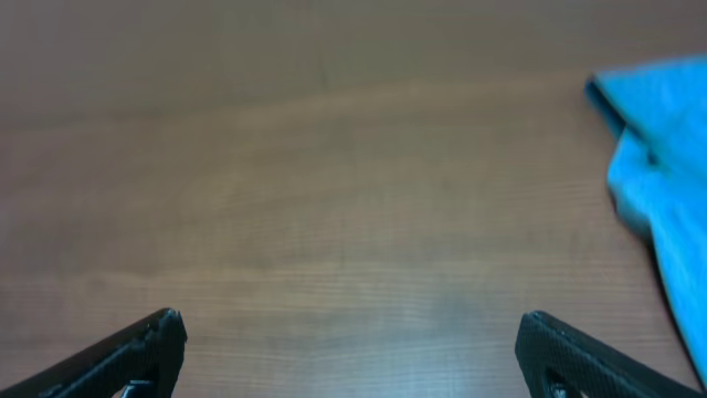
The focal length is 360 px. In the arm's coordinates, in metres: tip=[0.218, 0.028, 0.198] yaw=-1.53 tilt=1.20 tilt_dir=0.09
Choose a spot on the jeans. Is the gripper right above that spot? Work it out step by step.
Jeans: at (663, 166)
Where the gripper would land: below the picture
Gap right in the picture ≈ 0.304 m
Gap up in the picture ≈ 0.244 m
Picture right, in the arm's axes = (cos(yaw), sin(yaw)) = (cos(-1.53), sin(-1.53)) = (0.041, -0.999)
Picture up, in the arm's axes = (-sin(yaw), cos(yaw)) = (0.999, 0.041)
Move = gap right × picture right + gap up × picture up = 0.304 × (0.041, -0.999) + 0.244 × (0.999, 0.041) = (0.256, -0.294) m
Target = tip + move = (0.218, 0.028) + (0.256, -0.294) = (0.474, -0.266) m
Distance to move = √(0.256² + (-0.294)²) = 0.390 m
Lined up (within 0.02 m)? 0.390 ≥ 0.02, so no
